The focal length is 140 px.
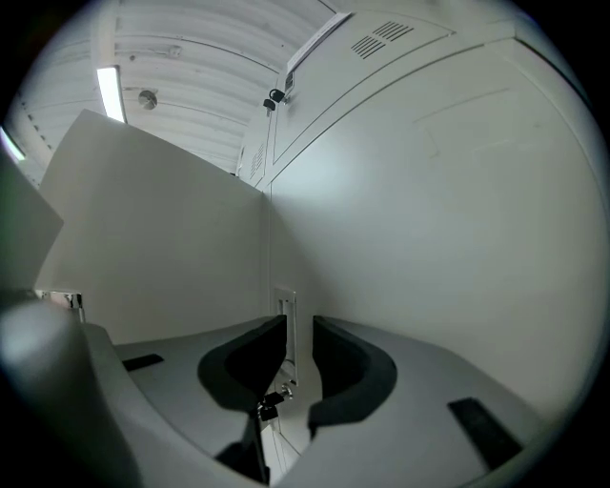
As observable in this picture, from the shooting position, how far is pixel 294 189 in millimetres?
146

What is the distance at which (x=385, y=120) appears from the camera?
69 millimetres

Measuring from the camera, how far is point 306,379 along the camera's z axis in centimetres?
11.8

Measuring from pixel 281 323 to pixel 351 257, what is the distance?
0.068 metres

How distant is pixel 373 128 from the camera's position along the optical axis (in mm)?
77

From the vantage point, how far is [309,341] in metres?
0.119

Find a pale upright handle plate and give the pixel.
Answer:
(291, 325)

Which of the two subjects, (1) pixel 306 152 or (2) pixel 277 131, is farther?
(2) pixel 277 131

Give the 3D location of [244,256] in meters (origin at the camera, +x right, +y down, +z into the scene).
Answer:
(-0.076, 0.015, 0.179)

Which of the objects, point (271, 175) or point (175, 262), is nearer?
point (175, 262)

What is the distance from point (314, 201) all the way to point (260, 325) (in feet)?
0.354

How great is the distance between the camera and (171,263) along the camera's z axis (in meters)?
0.104

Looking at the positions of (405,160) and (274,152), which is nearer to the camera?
(405,160)

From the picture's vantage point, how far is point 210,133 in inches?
53.91

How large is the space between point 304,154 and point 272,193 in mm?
72

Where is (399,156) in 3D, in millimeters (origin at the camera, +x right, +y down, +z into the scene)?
(55, -50, 65)

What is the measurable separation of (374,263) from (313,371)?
0.120m

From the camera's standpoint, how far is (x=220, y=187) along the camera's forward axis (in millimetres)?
153
